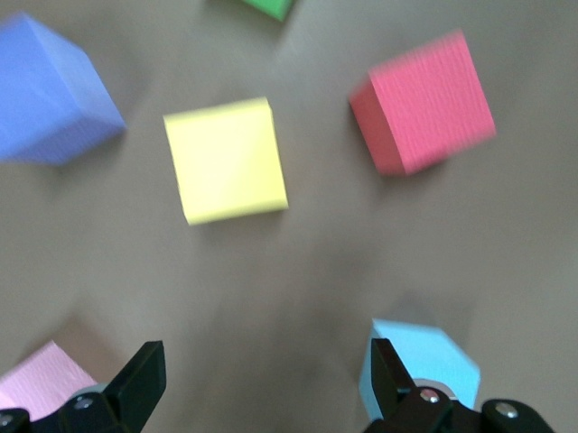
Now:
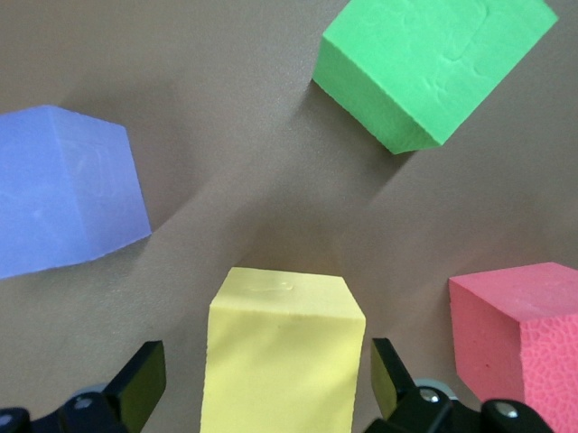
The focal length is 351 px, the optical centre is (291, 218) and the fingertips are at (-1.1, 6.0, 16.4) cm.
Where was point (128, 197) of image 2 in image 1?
[101, 95]
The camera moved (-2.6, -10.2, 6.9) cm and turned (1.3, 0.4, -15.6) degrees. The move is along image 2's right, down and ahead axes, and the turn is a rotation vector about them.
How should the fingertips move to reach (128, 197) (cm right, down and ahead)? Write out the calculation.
In image 1: (101, 95)
Lens distortion: small
Corrected for the turn = (101, 95) rotated by (-1.3, -0.4, 15.6) degrees = (138, 57)
Disparity in y = 57 - 197 = -140 px
Pixels from centre = 57 - 218 = -161 px
Depth = (focal length * move down - pixels from centre * move ahead) / disparity = (351 * (-10.2) - (-161) * 6.9) / (-140) = (-3580.2 - (-1110.9)) / (-140) = -2469.3 / (-140) = 17.6 cm
Right of the camera = (x - centre x) * depth / focal length = (128 - 291) * 17.6 / 351 = -8.2 cm
Down from the camera = (y - centre y) * depth / focal length = (197 - 218) * 17.6 / 351 = -1.1 cm
From the fingertips = (right, down, depth) - fingertips = (-8.2, -1.1, 17.6) - (-1.1, 6.0, 16.4) = (-7.1, -7.1, 1.2) cm
Would closing now pinch that exact spot? no
